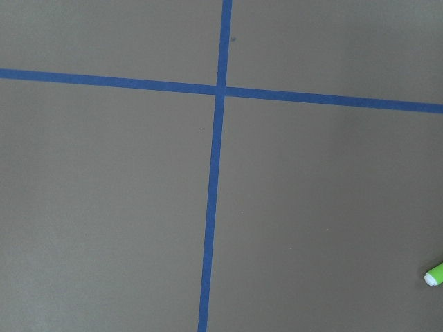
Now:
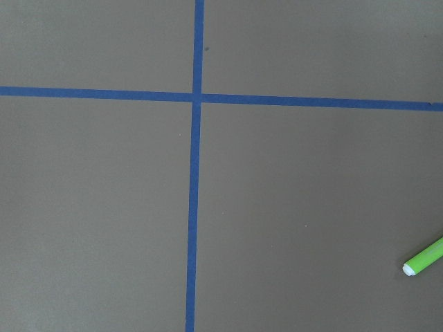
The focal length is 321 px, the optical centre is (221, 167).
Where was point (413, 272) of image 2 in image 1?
[435, 282]
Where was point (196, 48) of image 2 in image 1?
[222, 38]
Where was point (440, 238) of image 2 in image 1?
out of view
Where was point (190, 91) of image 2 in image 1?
[214, 84]
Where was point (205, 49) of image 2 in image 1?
[231, 39]
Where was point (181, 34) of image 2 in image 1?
[207, 22]
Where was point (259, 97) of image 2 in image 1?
[286, 93]
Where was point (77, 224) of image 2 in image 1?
[91, 217]
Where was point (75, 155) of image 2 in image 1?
[91, 145]
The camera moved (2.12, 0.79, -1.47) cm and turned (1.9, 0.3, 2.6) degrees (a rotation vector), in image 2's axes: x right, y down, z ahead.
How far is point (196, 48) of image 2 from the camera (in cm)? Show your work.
Same point in image 1: (222, 38)
Lens distortion: small
Corrected for the turn = (222, 38) rotated by (-1.9, -0.3, -2.6) degrees = (215, 50)
Disparity in x = 215 - 196 = 19 px
Pixels from centre = 215 - 221 = -6 px
Depth = (focal length × move right - pixels from centre × move ahead) / disparity = (321 × 2.12 - (-6) × (-1.47)) / 19 = (680.52 - 8.82) / 19 = 671.7 / 19 = 35.4 cm
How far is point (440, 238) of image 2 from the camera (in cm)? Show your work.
Same point in image 1: out of view, so can't triangulate
Depth ≈ 36.7 cm
